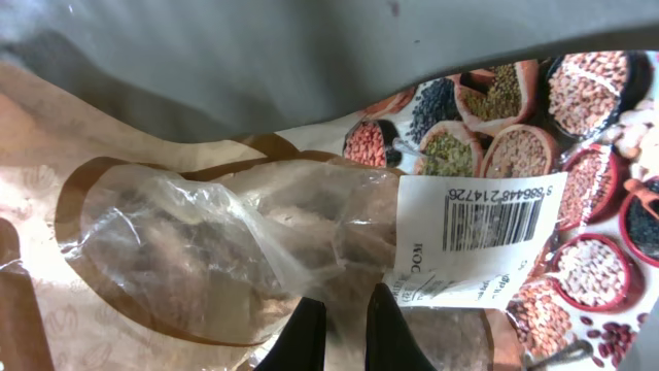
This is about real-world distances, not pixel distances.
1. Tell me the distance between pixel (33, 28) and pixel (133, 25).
36 mm
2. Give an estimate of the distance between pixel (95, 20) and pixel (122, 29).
9 mm
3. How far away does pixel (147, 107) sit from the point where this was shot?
108 mm
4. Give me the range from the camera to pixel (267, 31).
91 mm
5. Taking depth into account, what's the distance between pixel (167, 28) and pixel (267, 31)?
31 mm
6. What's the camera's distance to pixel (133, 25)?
98 mm
